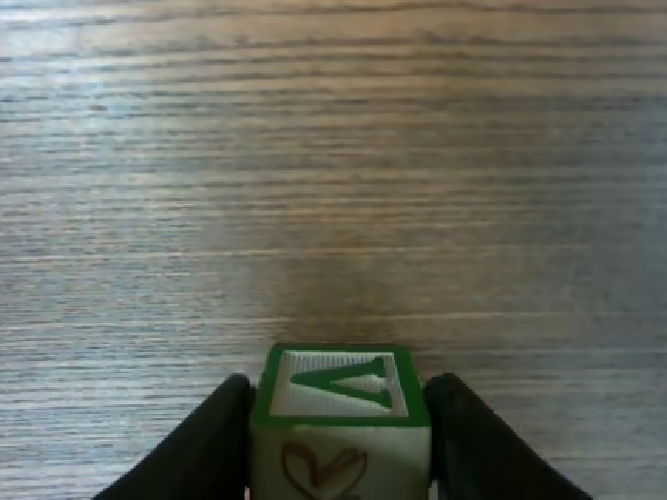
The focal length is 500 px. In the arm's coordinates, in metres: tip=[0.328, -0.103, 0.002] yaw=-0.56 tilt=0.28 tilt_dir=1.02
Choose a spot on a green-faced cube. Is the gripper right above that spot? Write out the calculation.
Green-faced cube: pixel (341, 385)
Where the gripper would land: (342, 401)
Gap right in the picture ~ 0.000 m
Gap up in the picture ~ 0.005 m
Picture right, in the arm's axes = (cos(yaw), sin(yaw)) = (cos(-0.56), sin(-0.56)) = (0.847, -0.531)
Picture up, in the arm's axes = (-sin(yaw), cos(yaw)) = (0.531, 0.847)
Move = gap right * picture right + gap up * picture up = 0.000 * (0.847, -0.531) + 0.005 * (0.531, 0.847) = (0.003, 0.004) m
Goal = tip + move = (0.328, -0.103) + (0.003, 0.004) = (0.331, -0.099) m
Distance to move = sqrt(0.003**2 + 0.004**2) = 0.005 m
Lined up (within 0.02 m)? 0.005 < 0.02, so yes
